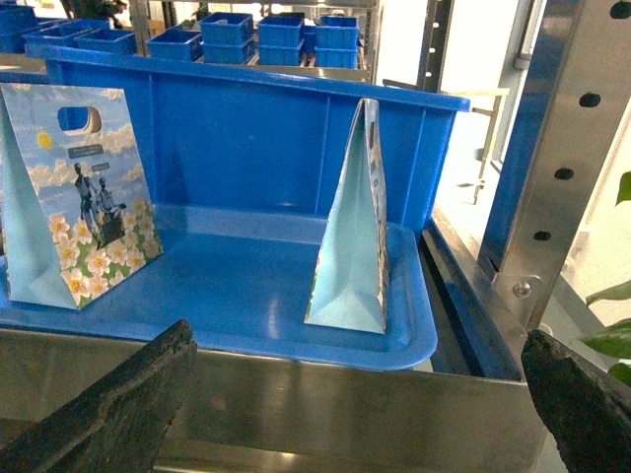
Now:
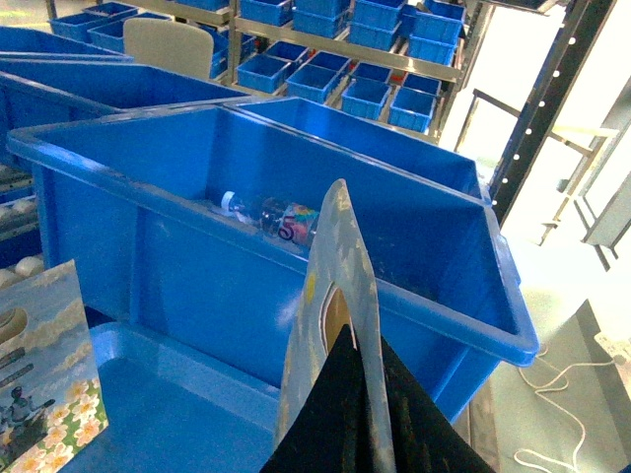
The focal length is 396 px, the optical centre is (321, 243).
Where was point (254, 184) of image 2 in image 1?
hidden
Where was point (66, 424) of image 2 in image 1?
[135, 233]
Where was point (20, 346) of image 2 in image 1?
[99, 143]
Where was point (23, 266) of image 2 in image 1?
hidden
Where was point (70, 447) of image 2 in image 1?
[142, 254]
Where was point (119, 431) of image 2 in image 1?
[174, 254]
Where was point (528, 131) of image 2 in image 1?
[431, 53]
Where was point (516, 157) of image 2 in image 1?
[427, 76]
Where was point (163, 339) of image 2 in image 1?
[187, 205]
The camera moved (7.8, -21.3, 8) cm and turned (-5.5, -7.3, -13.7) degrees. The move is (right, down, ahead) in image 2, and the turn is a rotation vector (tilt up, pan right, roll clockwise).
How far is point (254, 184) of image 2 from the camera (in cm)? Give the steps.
Match in image 1: hidden, so can't triangulate
Depth by eye ≈ 67.0 cm
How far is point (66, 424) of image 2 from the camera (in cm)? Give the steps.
Match in image 1: (135, 233)
Lens distortion: small
Without the rotation = (135, 233) rotated by (5.5, 7.3, 13.7) degrees = (203, 160)
Disparity in y = 160 − 424 = -264 px
Pixels from centre = 160 − 243 = -83 px
Depth = (focal length × move down − pixels from centre × move ahead) / disparity = (396 × (-21.3) − (-83) × 8) / (-264) = (-8434.8 − (-664)) / (-264) = -7770.8 / (-264) = 29.4 cm
